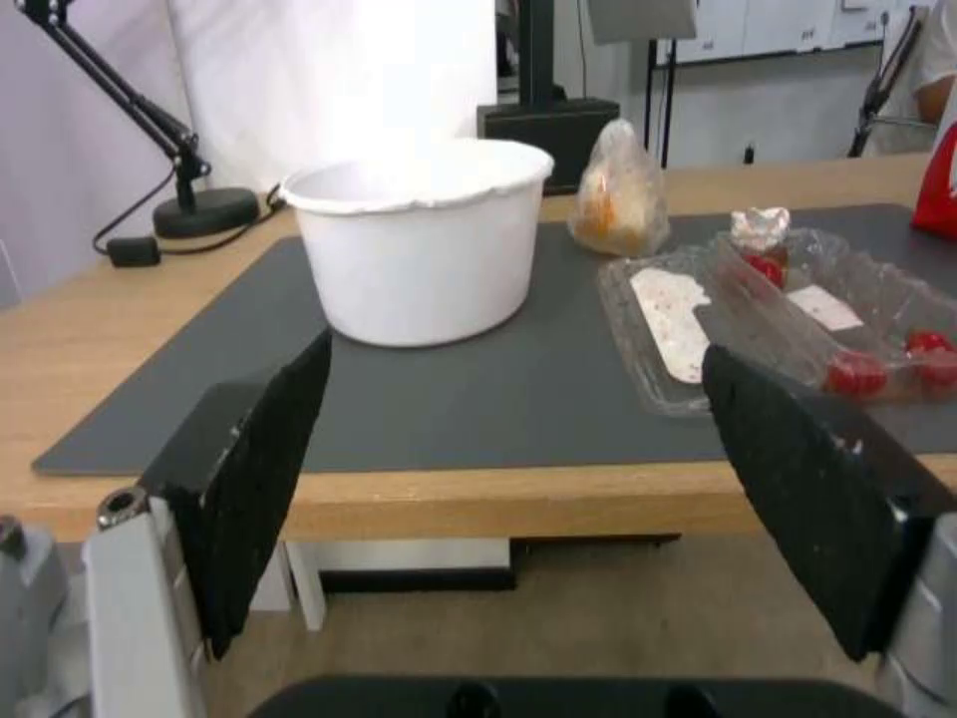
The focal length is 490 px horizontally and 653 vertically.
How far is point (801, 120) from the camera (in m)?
2.851
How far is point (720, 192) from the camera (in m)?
0.681
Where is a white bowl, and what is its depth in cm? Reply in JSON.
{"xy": [420, 232], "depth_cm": 32.9}
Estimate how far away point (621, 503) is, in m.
0.259
